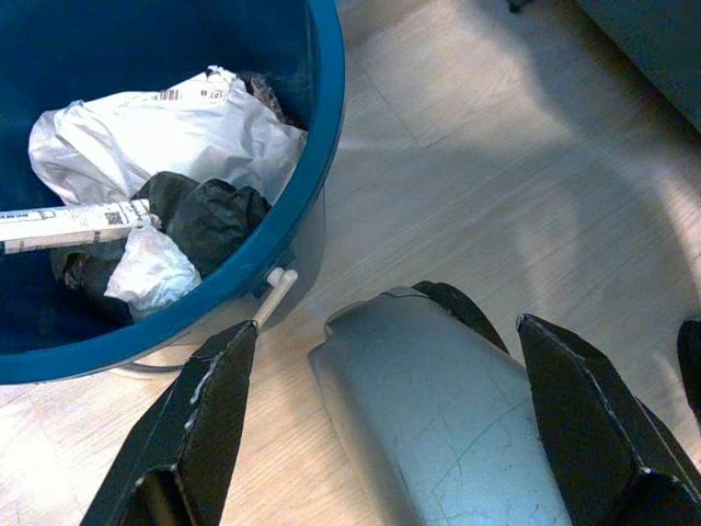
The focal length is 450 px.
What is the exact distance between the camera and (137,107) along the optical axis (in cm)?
35.4

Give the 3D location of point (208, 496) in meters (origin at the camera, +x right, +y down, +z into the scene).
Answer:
(-0.025, 0.041, 0.078)

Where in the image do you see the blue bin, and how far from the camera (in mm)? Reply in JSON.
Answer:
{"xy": [318, 143], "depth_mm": 227}

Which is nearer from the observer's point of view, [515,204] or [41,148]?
[41,148]

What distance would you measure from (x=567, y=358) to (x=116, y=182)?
1.242 feet

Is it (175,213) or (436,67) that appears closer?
(175,213)

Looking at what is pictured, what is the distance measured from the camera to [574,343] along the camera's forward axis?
9.3 cm

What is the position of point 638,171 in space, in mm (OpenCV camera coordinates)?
(349, -113, 549)

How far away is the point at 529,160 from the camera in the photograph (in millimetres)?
551

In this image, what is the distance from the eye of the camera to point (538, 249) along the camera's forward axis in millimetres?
523

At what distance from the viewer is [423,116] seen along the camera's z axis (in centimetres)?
56.6

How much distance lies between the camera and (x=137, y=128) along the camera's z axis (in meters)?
0.346

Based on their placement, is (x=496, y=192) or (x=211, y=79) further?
(x=496, y=192)

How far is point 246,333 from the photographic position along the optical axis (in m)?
0.106

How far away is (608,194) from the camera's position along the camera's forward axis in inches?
21.30

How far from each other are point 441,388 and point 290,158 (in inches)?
10.87

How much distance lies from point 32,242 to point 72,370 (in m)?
0.125

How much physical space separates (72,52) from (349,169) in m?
0.295
